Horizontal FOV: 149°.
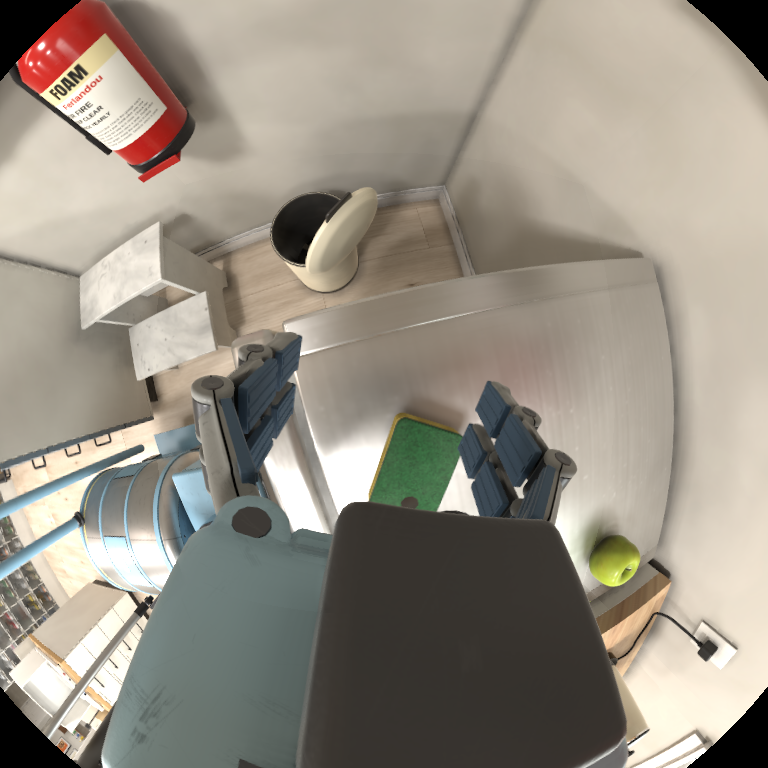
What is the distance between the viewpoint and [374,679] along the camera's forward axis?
0.014m

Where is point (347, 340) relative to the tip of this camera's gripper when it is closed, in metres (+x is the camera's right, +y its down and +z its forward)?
(-0.036, -0.052, 0.123)

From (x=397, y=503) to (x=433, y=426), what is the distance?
79mm

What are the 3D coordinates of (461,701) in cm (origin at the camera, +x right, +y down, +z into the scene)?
(0.6, 2.5, 1.3)

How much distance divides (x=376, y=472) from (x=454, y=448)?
7.7 cm

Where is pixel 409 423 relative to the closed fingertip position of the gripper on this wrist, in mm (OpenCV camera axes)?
(20, 22, 99)

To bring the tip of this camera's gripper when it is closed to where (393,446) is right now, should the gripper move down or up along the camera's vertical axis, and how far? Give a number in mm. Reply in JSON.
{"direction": "down", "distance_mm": 42}

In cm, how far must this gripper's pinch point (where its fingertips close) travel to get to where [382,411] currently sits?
13.1

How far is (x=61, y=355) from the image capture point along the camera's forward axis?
543 millimetres

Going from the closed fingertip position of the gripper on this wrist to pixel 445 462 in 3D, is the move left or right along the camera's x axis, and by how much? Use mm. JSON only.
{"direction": "right", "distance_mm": 53}

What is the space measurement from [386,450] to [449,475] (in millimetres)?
62

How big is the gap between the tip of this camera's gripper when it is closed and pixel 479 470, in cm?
6.0

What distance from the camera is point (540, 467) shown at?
0.097 meters

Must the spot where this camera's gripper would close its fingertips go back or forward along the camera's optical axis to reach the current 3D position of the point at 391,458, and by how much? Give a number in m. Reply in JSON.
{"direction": "forward", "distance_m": 0.101}

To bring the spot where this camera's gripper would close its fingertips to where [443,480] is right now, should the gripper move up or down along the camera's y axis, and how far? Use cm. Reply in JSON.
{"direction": "down", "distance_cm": 7.6}

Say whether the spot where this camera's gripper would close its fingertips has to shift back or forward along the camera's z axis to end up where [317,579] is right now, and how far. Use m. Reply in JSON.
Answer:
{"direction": "back", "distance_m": 0.110}

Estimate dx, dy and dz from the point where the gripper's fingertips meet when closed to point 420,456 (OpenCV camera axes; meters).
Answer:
(0.030, 0.052, 0.102)

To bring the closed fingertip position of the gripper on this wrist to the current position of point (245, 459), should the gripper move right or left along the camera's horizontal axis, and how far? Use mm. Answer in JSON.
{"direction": "left", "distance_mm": 34}

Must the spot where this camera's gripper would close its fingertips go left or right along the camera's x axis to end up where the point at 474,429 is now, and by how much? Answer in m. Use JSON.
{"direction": "right", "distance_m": 0.049}

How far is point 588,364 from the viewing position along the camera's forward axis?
0.286 m
